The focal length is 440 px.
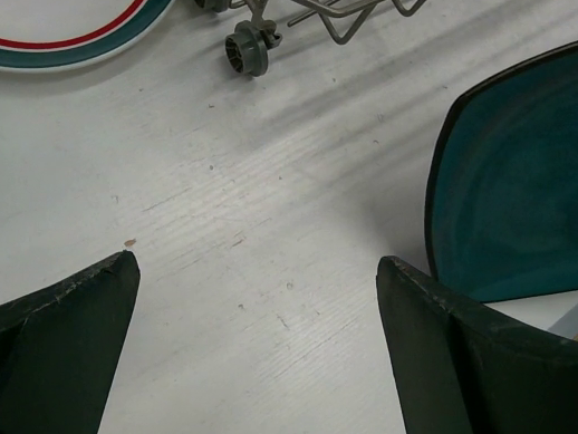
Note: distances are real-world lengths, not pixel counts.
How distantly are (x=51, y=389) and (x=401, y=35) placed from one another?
34.7cm

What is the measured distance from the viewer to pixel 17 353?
0.080 metres

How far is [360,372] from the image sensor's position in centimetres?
29.5

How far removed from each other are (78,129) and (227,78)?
0.105 meters

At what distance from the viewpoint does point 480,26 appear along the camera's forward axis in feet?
1.235

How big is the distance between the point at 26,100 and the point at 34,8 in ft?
0.200

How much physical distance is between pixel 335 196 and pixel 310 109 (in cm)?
6.6

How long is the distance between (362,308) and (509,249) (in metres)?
0.103

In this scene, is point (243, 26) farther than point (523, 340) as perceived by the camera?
Yes

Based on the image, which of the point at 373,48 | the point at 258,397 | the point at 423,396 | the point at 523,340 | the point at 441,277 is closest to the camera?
the point at 523,340

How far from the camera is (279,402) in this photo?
27.7 centimetres

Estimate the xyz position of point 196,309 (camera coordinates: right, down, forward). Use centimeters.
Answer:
(-5.8, 5.8, 27.2)

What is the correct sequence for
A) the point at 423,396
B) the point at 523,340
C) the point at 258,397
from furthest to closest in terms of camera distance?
1. the point at 258,397
2. the point at 423,396
3. the point at 523,340

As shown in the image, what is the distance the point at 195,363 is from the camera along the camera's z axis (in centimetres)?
26.7

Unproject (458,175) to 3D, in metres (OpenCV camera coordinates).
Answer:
(0.092, -0.023, 0.242)

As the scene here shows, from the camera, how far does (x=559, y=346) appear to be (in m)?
0.074

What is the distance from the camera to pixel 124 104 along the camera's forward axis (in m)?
0.281

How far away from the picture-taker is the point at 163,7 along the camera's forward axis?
0.278 meters

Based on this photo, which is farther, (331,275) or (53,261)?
(331,275)

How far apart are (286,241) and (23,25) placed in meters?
0.217

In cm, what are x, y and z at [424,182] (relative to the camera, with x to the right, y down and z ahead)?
(10.2, -2.6, 33.4)

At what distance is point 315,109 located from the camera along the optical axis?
0.319 m

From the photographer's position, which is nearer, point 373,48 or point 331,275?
point 331,275
